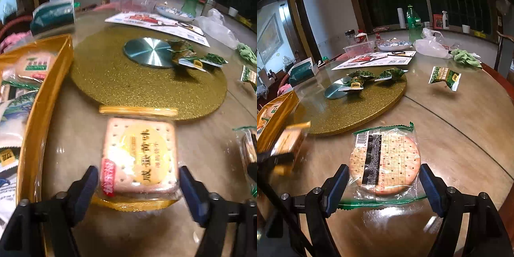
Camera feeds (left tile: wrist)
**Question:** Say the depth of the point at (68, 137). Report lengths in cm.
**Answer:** 17.1 centimetres

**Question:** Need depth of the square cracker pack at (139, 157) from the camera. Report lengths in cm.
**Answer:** 10.5 centimetres

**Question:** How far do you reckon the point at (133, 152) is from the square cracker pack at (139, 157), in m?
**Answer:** 0.006 metres

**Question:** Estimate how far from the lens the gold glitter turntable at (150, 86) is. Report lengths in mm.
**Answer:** 195 millimetres

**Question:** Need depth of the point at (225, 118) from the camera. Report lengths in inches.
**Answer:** 7.9 inches

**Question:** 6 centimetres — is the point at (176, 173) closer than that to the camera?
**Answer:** No

